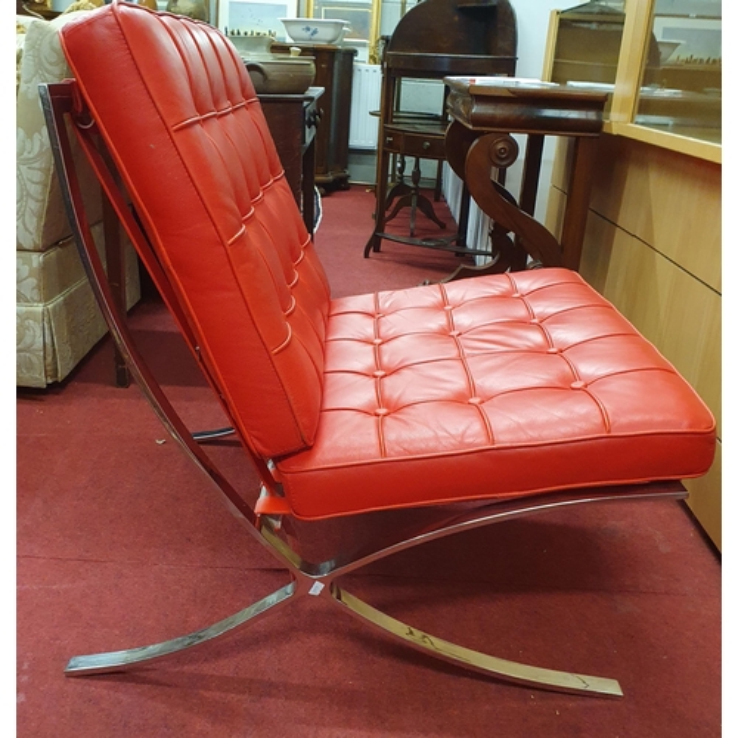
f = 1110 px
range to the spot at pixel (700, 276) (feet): 5
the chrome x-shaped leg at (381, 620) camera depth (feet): 5
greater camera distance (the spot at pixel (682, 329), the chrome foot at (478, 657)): spot at pixel (682, 329)
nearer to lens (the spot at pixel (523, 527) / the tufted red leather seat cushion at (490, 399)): tufted red leather seat cushion at (490, 399)
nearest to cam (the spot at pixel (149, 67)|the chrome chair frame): spot at pixel (149, 67)
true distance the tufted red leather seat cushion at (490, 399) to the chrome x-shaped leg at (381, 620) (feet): 1
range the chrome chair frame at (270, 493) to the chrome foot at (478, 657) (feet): 1
